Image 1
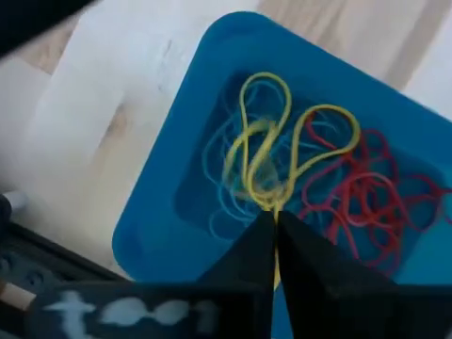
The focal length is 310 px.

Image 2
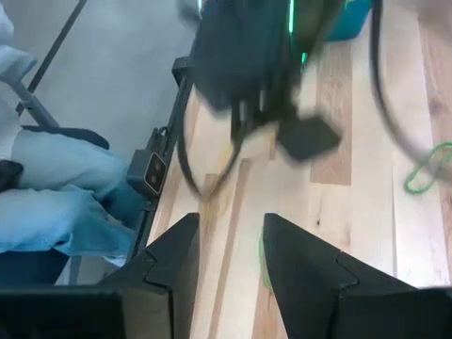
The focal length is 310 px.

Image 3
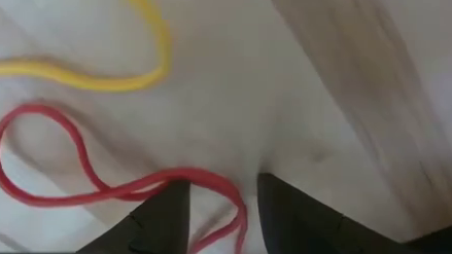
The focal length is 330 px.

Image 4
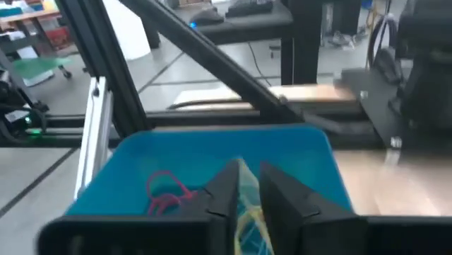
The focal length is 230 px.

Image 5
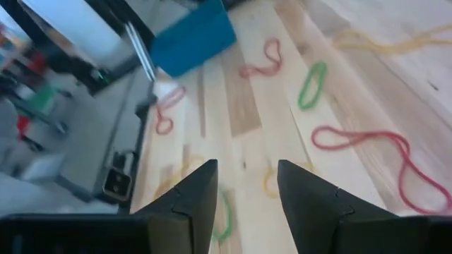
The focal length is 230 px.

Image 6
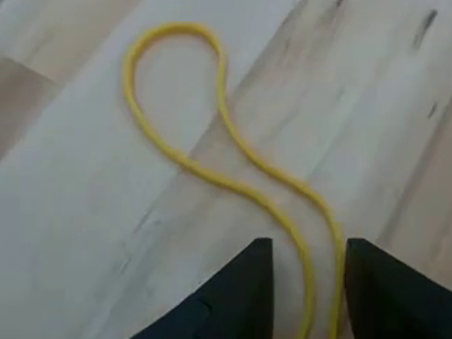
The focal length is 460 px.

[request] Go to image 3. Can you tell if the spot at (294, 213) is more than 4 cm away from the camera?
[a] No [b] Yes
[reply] b
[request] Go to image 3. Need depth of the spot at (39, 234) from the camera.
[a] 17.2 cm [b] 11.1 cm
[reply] b
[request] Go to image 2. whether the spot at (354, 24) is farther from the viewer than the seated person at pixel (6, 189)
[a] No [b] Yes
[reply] a
